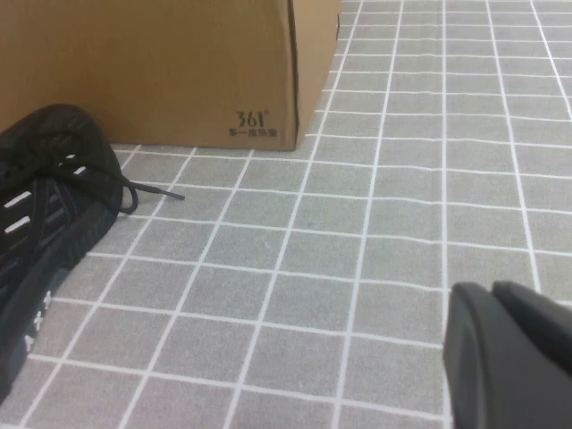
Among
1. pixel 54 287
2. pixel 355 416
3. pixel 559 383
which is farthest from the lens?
pixel 54 287

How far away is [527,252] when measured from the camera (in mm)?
317

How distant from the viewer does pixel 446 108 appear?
453mm

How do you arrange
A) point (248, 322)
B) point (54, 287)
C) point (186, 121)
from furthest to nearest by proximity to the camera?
point (186, 121), point (54, 287), point (248, 322)

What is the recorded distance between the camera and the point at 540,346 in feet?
0.293

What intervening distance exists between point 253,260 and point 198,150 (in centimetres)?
13.9

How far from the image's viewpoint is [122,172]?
0.414 m

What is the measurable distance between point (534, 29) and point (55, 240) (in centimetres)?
51.6

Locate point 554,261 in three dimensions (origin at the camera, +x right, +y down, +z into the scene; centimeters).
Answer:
(15.7, 2.3, 30.9)

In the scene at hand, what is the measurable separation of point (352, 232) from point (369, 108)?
0.164 m

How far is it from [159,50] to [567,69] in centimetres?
36.5

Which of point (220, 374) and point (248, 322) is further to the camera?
point (248, 322)

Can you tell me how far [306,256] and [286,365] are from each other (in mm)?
79

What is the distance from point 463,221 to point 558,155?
0.106 metres

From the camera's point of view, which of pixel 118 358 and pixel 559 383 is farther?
pixel 118 358

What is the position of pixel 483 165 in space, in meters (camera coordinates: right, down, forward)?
(0.147, -0.040, 0.386)

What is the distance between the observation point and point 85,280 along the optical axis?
12.84 inches

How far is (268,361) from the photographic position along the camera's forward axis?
0.271 metres

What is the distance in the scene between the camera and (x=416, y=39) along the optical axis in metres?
0.570

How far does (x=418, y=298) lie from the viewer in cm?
29.5

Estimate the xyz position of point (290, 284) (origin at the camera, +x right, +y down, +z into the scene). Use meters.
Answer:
(0.007, 0.037, 0.310)

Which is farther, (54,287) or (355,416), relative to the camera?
(54,287)

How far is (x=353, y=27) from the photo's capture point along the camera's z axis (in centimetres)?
61.0
